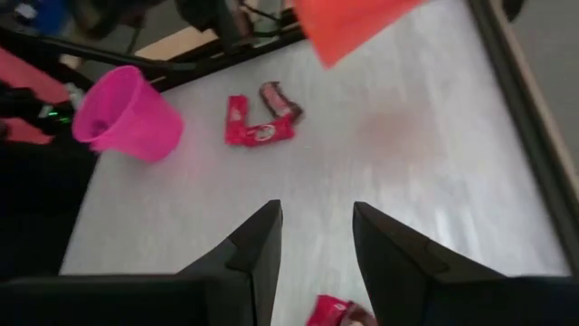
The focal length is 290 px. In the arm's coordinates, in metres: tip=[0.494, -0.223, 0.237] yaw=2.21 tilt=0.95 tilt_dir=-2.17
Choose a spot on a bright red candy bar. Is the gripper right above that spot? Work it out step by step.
Bright red candy bar: at (238, 110)
Going straight down, the gripper lands at: (397, 287)
Error right in the picture ≈ -0.200 m
Error up in the picture ≈ 0.276 m
Picture right, in the arm's axes = (cos(yaw), sin(yaw)) = (cos(2.21), sin(2.21)) = (-0.597, 0.803)
Picture up, in the arm's axes = (-sin(yaw), cos(yaw)) = (-0.803, -0.597)
Move = error right * picture right + error up * picture up = -0.200 * (-0.597, 0.803) + 0.276 * (-0.803, -0.597) = (-0.102, -0.325) m
Target = tip + move = (0.494, -0.223) + (-0.102, -0.325) = (0.392, -0.548) m
Length of the move = sqrt((-0.102)^2 + (-0.325)^2) = 0.341 m
Lined up (within 0.02 m)? 0.341 >= 0.02, so no
